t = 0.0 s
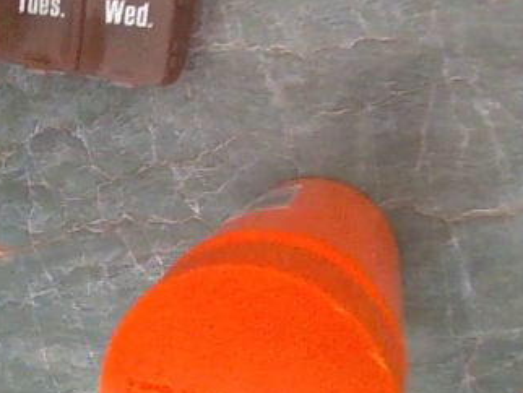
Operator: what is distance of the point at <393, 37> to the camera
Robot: Around 194 mm
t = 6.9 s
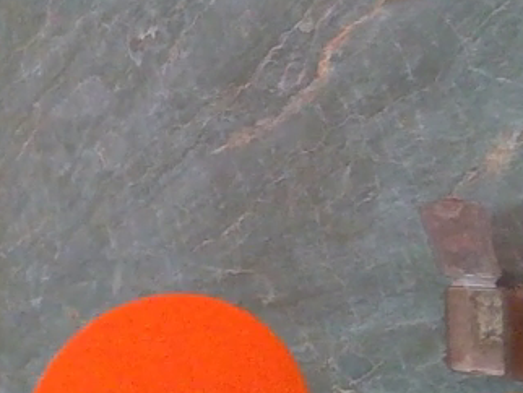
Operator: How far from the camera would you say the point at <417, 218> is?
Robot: Around 322 mm
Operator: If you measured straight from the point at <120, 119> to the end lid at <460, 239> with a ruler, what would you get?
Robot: Around 302 mm
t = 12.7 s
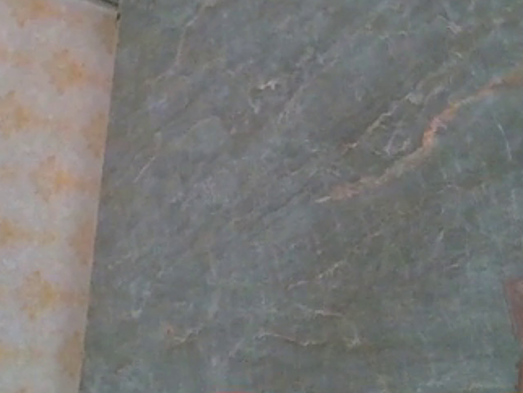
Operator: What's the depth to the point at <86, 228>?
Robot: Around 808 mm
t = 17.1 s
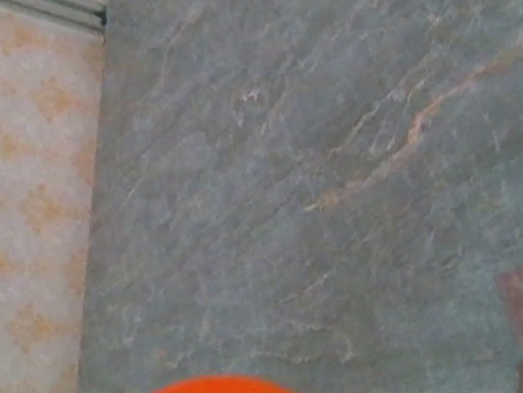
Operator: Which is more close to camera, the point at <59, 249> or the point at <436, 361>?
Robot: The point at <436, 361>
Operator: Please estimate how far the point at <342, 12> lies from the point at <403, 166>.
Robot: Around 128 mm
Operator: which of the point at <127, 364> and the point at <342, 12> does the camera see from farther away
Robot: The point at <127, 364>
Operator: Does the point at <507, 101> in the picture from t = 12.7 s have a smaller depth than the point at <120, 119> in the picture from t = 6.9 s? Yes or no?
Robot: Yes
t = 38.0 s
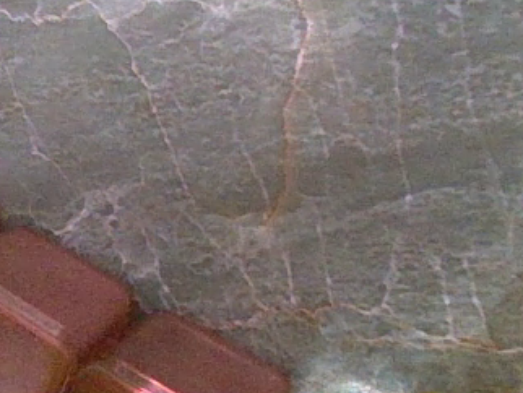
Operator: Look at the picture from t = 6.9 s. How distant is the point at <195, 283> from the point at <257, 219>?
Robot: Around 71 mm
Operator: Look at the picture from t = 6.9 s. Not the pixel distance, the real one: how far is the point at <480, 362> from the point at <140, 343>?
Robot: Around 206 mm
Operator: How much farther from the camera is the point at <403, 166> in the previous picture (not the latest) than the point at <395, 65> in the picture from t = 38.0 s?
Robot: 296 mm
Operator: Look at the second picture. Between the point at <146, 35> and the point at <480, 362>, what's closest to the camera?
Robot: The point at <480, 362>
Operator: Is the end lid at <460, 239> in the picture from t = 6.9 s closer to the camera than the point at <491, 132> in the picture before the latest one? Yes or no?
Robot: Yes
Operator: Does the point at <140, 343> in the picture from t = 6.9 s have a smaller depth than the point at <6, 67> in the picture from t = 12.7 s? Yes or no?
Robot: Yes
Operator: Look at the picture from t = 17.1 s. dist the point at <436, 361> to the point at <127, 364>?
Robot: Around 349 mm
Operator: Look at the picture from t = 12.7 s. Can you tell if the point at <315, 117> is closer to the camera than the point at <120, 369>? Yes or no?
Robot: Yes
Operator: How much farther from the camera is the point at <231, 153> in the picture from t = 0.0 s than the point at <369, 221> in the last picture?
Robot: 116 mm
